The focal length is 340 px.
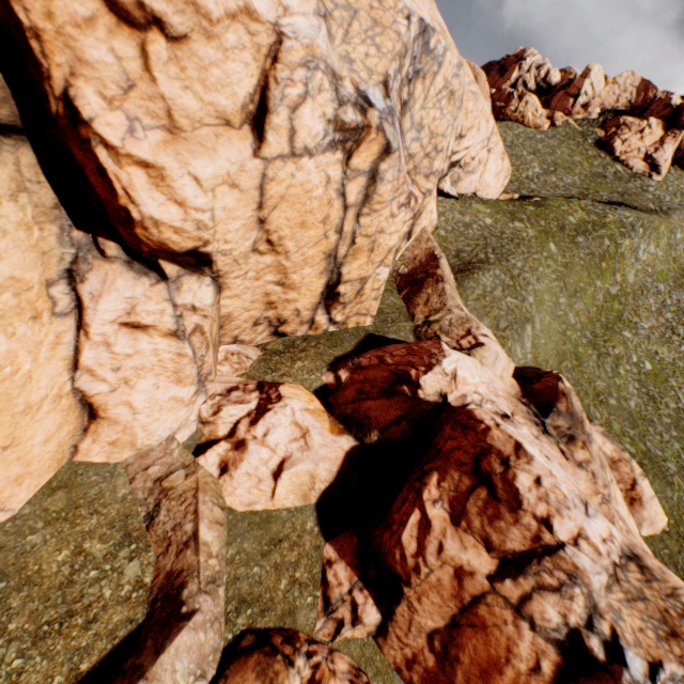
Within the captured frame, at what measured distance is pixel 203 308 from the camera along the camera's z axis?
13.0 metres

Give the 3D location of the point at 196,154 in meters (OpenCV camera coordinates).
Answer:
(-4.35, -5.60, 10.20)

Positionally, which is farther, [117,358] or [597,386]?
[597,386]

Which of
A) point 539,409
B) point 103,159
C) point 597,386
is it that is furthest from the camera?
point 597,386

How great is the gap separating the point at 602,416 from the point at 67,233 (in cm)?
3459

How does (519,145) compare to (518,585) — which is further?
(519,145)

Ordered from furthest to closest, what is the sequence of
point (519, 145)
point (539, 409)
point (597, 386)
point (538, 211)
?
point (519, 145)
point (538, 211)
point (597, 386)
point (539, 409)

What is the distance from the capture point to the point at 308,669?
10.2 m

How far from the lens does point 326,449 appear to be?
15.3 meters

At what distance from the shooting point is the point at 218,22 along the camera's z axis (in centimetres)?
923

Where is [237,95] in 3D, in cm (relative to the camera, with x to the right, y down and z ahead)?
(-312, -738, 1025)

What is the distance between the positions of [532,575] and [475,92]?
110 ft

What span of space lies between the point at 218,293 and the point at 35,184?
20.5ft

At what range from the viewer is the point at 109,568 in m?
10.6

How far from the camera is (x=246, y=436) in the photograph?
46.8 ft

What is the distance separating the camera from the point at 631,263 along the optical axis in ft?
128

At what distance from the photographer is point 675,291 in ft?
135

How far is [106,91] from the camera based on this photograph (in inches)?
348

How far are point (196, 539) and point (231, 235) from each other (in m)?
10.4

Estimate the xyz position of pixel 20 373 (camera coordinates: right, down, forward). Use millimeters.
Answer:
(-9809, 963, 10445)

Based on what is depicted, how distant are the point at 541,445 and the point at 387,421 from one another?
906 centimetres

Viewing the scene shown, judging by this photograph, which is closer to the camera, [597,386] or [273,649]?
[273,649]

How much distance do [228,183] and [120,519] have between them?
11.7 meters
